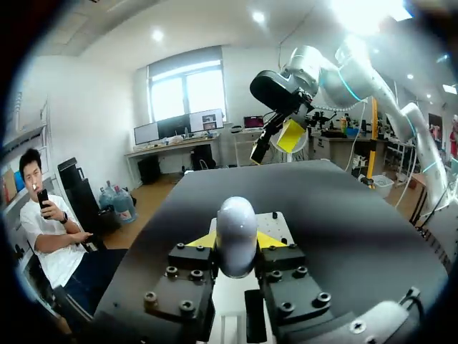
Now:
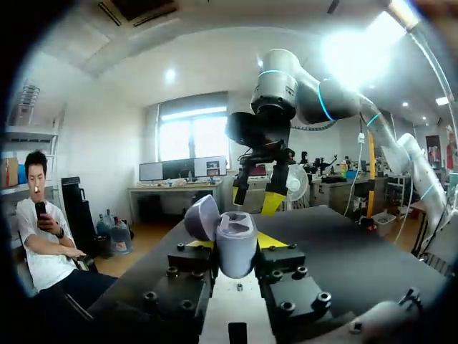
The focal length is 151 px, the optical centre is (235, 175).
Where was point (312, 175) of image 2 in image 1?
[311, 128]
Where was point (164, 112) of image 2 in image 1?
[155, 72]
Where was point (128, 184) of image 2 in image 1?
[125, 150]
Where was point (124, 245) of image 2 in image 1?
[129, 213]
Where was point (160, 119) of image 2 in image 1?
[151, 80]
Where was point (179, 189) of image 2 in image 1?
[176, 146]
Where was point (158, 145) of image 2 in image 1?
[151, 106]
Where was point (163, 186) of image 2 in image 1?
[160, 146]
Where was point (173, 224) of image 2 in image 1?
[174, 183]
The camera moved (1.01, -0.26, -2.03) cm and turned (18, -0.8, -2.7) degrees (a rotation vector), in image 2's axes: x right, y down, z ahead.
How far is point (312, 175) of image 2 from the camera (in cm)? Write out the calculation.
Match in image 1: (311, 128)
Lens distortion: too large to triangulate
Depth by eye ≈ 172.4 cm
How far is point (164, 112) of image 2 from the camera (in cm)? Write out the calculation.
Match in image 1: (155, 72)
Lens distortion: too large to triangulate
Depth by eye ≈ 293.2 cm
